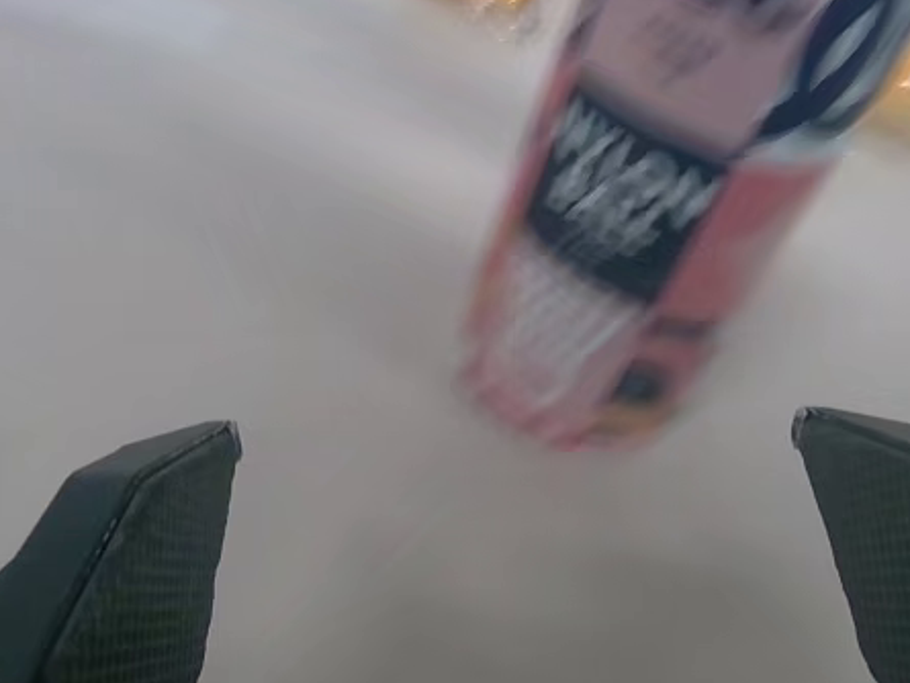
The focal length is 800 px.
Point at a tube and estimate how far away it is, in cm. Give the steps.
Pixel: (671, 154)
Opposite edges: (560, 45), (800, 209)
Span in the image = √((800 − 560)² + (209 − 45)²) = 291 px
Real span ≈ 6.2 cm
Depth = focal length × real span / span in the image = 800 × 6.2 / 291 = 17.0 cm
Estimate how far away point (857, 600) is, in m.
0.09
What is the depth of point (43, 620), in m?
0.06
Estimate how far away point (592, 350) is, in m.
0.19
